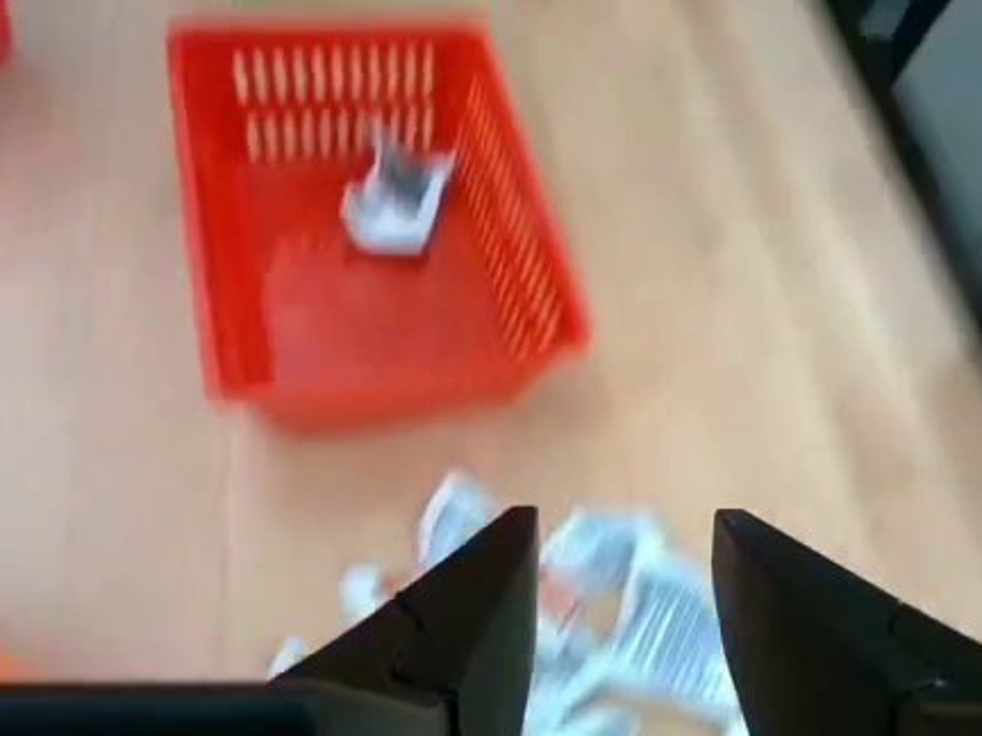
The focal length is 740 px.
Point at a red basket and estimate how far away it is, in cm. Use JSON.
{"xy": [353, 337], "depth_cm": 28.2}
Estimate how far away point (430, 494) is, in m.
0.257
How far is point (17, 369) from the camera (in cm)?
25.5
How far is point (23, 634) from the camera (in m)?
0.213
